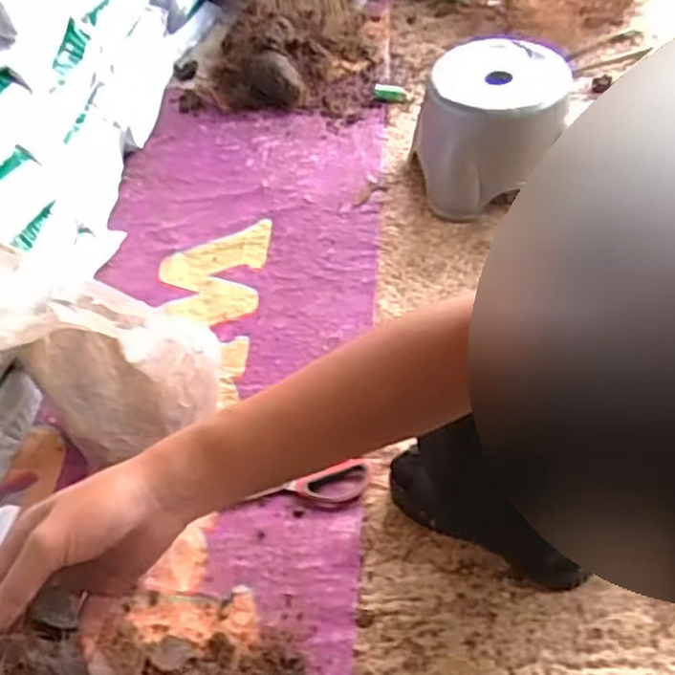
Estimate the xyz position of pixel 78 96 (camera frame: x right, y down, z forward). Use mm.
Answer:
(-414, -386, 1141)

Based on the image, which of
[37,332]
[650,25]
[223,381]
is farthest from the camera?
[650,25]

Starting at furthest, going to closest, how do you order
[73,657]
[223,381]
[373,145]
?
[373,145] → [223,381] → [73,657]

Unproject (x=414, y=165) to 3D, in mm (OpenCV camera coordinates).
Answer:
(125, -278, 1157)

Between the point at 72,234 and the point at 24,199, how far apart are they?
11.1 centimetres

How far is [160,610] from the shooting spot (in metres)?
0.770

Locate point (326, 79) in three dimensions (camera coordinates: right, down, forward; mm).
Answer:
(-21, -488, 1350)

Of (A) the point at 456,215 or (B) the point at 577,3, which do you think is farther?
(B) the point at 577,3

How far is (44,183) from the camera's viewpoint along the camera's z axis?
1.012 metres

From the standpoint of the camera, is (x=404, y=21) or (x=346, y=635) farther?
(x=404, y=21)

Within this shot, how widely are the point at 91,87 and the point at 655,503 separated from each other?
106.3 centimetres

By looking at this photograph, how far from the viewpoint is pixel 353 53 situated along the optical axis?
141.3cm

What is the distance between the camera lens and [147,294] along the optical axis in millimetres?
1092

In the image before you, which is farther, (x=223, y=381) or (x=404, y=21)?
(x=404, y=21)

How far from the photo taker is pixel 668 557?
48.9 centimetres

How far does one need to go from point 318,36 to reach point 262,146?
0.302 metres

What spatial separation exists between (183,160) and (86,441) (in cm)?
62.8

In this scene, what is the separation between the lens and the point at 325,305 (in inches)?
40.26

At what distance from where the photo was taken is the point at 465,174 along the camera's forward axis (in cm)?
105.6

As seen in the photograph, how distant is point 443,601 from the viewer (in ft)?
2.461

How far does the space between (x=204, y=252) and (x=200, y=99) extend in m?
0.399

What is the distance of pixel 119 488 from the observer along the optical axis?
14.75 inches

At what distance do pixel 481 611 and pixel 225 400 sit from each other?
16.27 inches
